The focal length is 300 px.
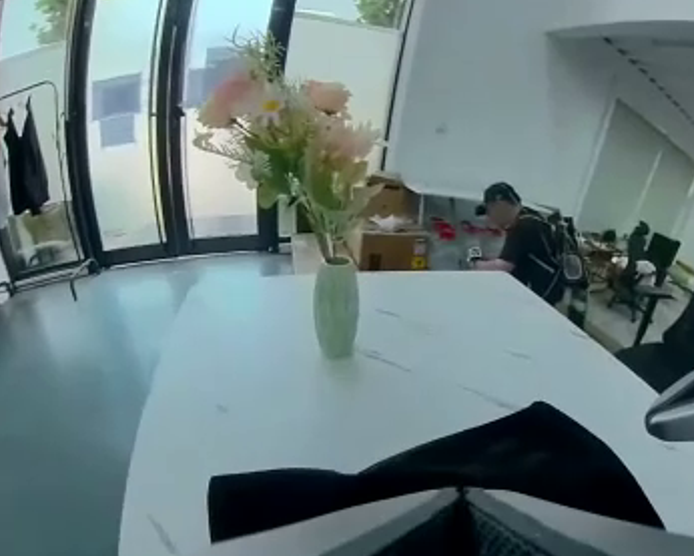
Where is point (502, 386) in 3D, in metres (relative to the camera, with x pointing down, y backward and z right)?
(0.139, -0.338, 0.196)

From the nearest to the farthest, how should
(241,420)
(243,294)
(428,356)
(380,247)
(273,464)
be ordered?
(273,464) < (241,420) < (428,356) < (243,294) < (380,247)

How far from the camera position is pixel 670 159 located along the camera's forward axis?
2.765 meters

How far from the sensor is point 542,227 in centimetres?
150.6

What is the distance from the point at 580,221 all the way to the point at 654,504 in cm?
398.6

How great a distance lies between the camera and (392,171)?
2.624 metres

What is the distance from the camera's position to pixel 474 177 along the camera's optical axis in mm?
2675

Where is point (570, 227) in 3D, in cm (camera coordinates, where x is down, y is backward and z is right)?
(-36.0, -147.9, 127.3)

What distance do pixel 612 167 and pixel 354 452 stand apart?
14.318 ft

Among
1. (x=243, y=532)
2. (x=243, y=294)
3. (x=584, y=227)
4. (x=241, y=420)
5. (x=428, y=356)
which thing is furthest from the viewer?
(x=584, y=227)

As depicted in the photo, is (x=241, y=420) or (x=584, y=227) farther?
(x=584, y=227)

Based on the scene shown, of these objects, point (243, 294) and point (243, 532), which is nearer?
point (243, 532)

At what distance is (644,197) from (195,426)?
5.285m

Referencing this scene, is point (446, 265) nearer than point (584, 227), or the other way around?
point (446, 265)

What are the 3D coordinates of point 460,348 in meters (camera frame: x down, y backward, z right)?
(0.102, -0.416, 0.163)

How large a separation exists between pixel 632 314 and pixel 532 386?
4.000m

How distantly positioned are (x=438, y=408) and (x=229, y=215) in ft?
9.294

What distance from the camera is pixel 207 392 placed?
347 mm

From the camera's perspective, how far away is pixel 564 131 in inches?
100.40

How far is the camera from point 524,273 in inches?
62.60

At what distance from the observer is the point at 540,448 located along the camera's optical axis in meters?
0.209

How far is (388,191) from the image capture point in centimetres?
230.8

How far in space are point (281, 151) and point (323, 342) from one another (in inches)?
8.74
